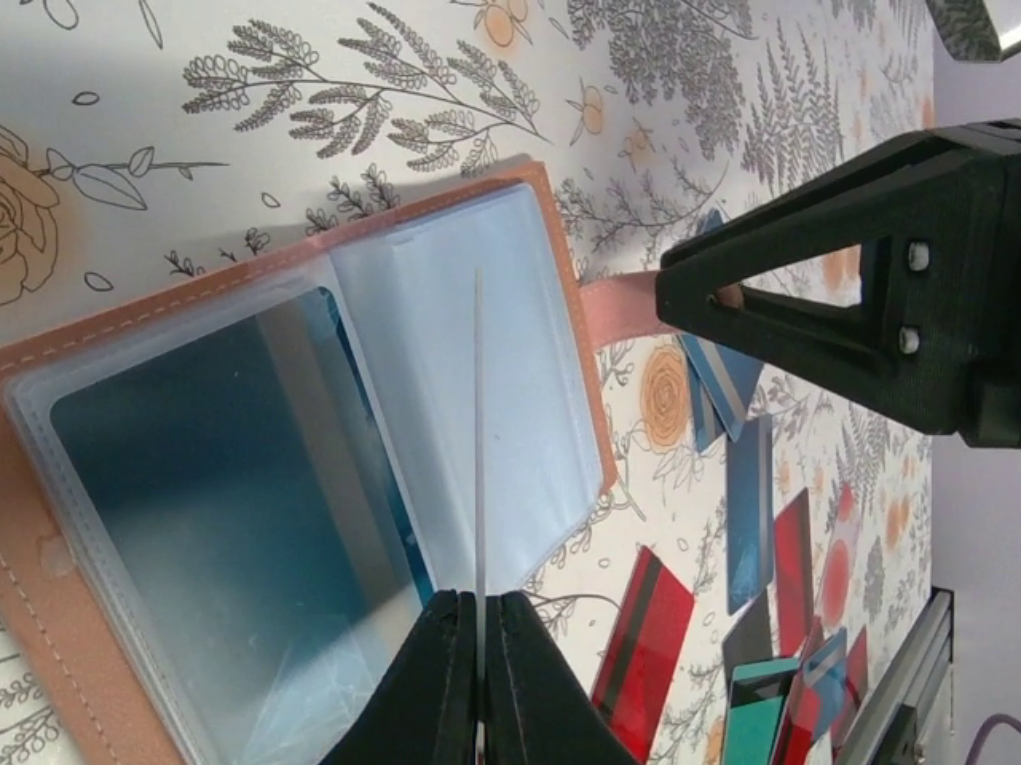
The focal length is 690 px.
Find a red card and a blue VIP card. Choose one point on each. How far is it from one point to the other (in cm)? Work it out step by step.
Red card: at (637, 670), depth ≈ 24.9 cm
Blue VIP card: at (750, 498), depth ≈ 32.1 cm
Gap across the image ≈ 8.6 cm
Depth gap = 32.1 − 24.9 = 7.2 cm
Total distance = √(gap across the image² + depth gap²) = √(8.6² + 7.2²) = 11.2 cm
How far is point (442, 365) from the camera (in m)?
0.16
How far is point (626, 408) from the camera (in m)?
0.24
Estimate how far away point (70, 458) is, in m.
0.10
